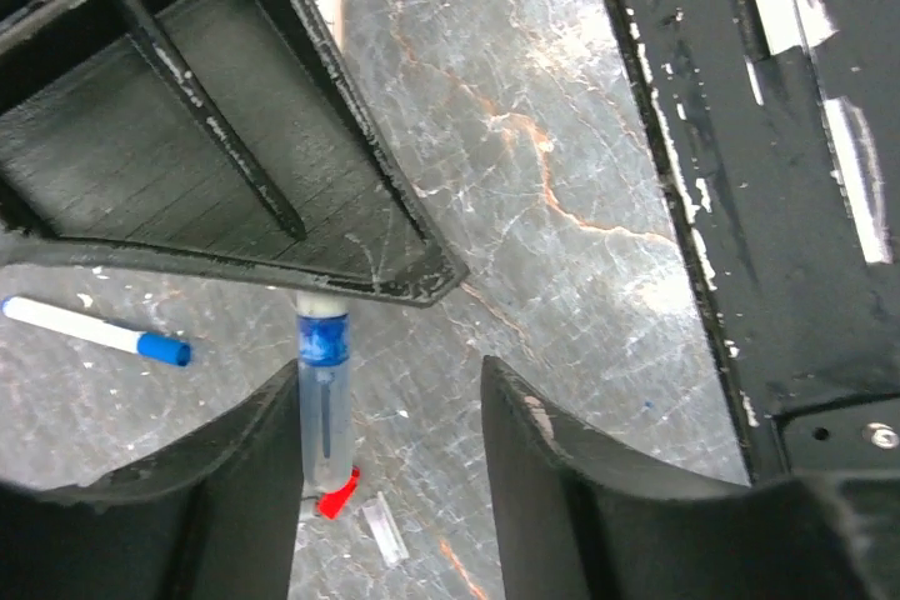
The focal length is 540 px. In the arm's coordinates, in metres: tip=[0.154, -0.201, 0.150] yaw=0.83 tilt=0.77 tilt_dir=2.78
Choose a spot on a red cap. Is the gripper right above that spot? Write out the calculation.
Red cap: at (330, 505)
Spot straight below the gripper: (396, 369)
Error right in the picture ≈ -0.090 m
Error up in the picture ≈ -0.133 m
Picture right, in the arm's axes = (cos(yaw), sin(yaw)) = (cos(0.83), sin(0.83)) = (0.675, 0.738)
Picture up, in the arm's axes = (-sin(yaw), cos(yaw)) = (-0.738, 0.675)
Move = error right · picture right + error up · picture up = -0.090 · (0.675, 0.738) + (-0.133) · (-0.738, 0.675) = (0.037, -0.156) m
Target = tip + move = (0.154, -0.201) + (0.037, -0.156) = (0.191, -0.357) m
Distance to move = √(0.037² + (-0.156)²) = 0.160 m
Lined up (within 0.02 m)? 0.160 ≥ 0.02, so no
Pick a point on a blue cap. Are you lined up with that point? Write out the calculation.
Blue cap: at (168, 350)
Spot straight below the gripper: (396, 369)
Error right in the picture ≈ -0.194 m
Error up in the picture ≈ -0.044 m, after correcting for the viewing angle (in raw pixels, the point is above the landing spot)
Picture right, in the arm's axes = (cos(yaw), sin(yaw)) = (cos(0.83), sin(0.83)) = (0.675, 0.738)
Picture up, in the arm's axes = (-sin(yaw), cos(yaw)) = (-0.738, 0.675)
Move = error right · picture right + error up · picture up = -0.194 · (0.675, 0.738) + (-0.044) · (-0.738, 0.675) = (-0.098, -0.173) m
Target = tip + move = (0.154, -0.201) + (-0.098, -0.173) = (0.056, -0.374) m
Distance to move = √((-0.098)² + (-0.173)²) = 0.199 m
Lined up (within 0.02 m)? 0.199 ≥ 0.02, so no
